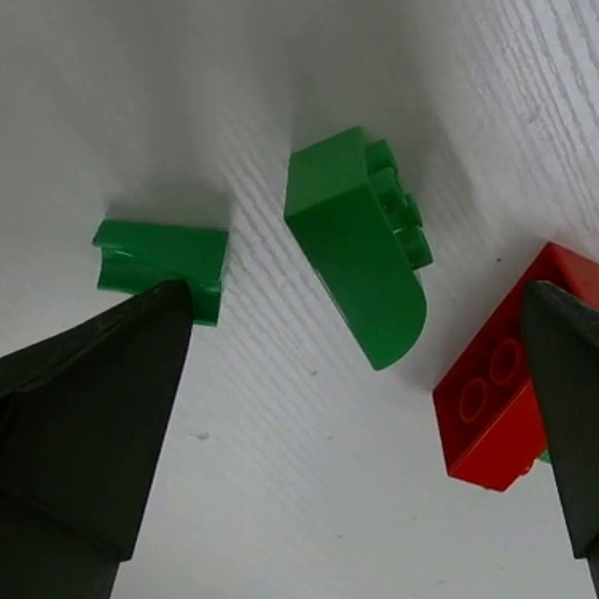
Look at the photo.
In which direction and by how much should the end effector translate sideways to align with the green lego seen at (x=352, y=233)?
Right 0.1 cm.
